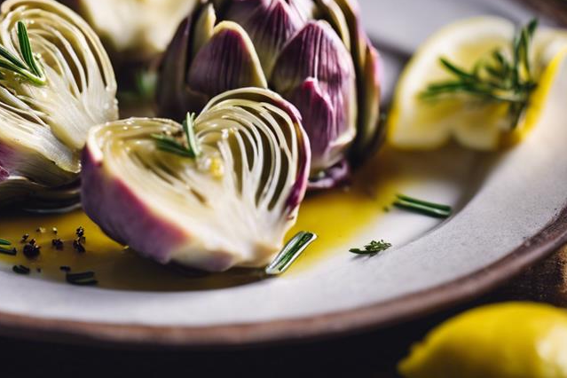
width of the rosemary sprig seen at (493,77) in scene: 1.1 inches
